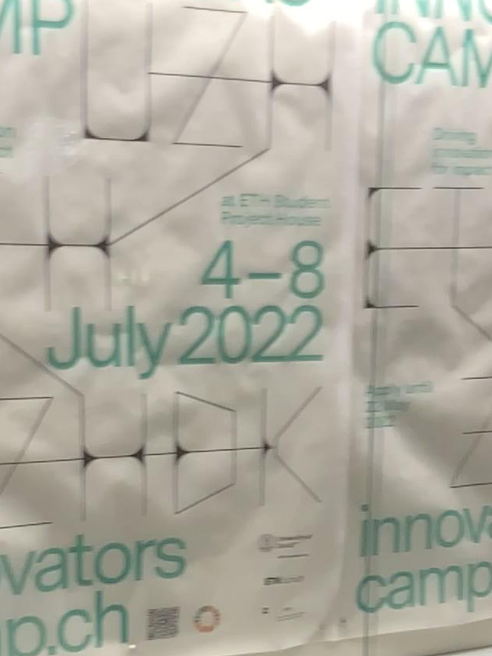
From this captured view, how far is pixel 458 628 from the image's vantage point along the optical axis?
2.36m

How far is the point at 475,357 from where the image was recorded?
2324mm

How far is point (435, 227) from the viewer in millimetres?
2259

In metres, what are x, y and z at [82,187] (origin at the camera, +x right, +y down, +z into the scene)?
(-0.25, -0.22, 1.96)

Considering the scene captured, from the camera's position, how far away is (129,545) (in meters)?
2.04

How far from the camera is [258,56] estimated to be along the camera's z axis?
2.08 m

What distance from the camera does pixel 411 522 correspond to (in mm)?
2293

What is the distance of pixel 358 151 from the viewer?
2.18 metres

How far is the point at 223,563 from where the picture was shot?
2118 mm

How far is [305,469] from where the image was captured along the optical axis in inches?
85.7

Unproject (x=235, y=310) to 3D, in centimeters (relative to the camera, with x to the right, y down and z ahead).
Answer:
(-2, -3, 209)
